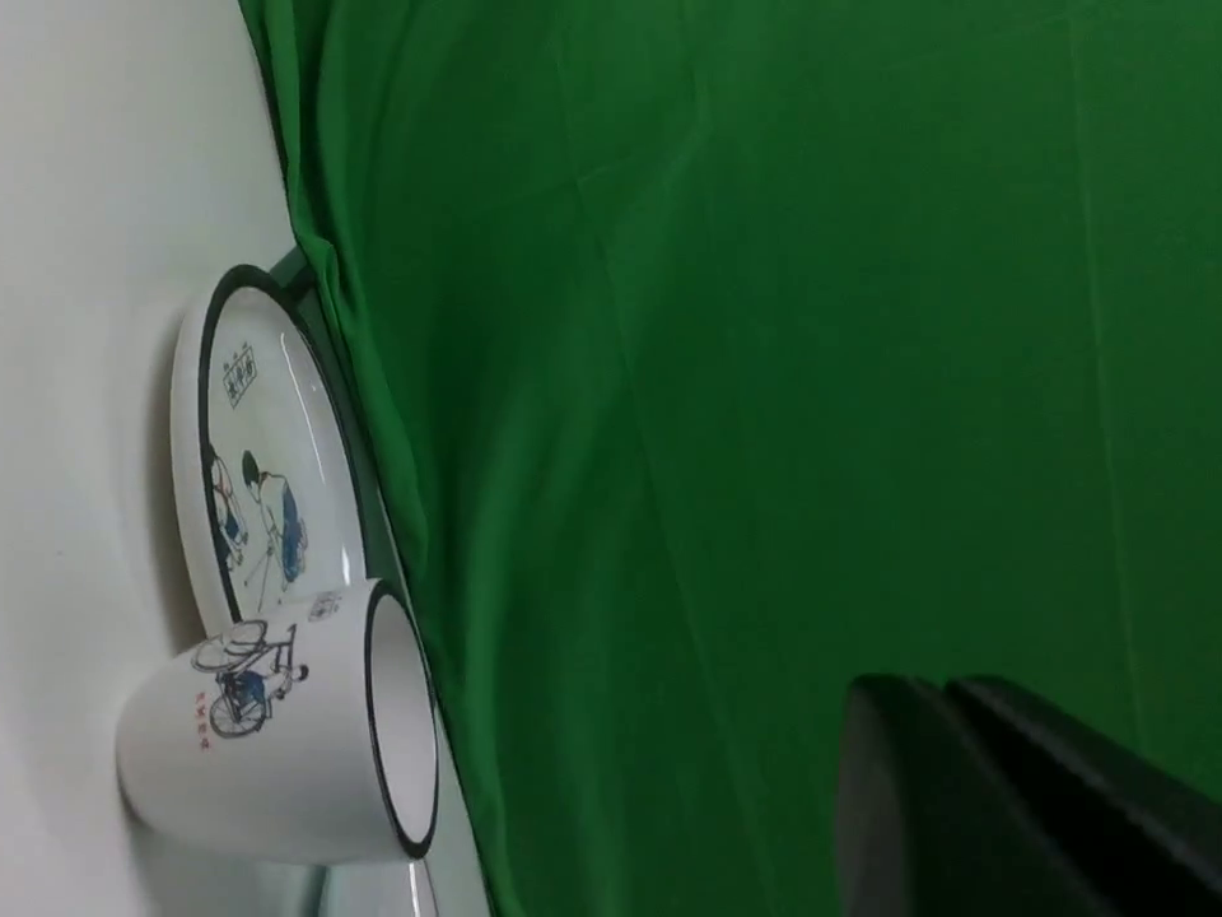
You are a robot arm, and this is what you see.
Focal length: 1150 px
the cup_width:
0.064 metres
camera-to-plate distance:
0.483 metres
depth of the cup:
0.284 metres
